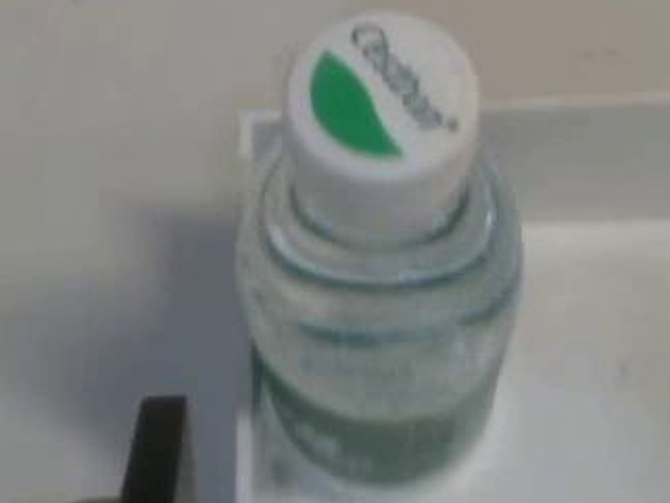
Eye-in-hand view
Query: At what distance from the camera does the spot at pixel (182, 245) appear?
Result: ~40.1cm
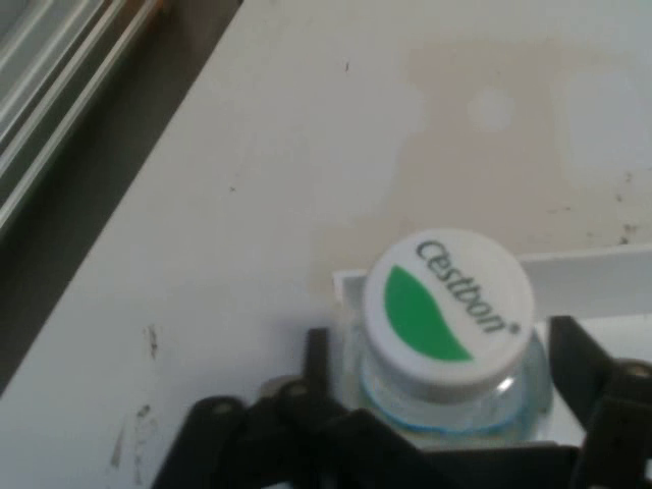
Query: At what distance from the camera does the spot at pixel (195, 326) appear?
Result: ~32.8cm
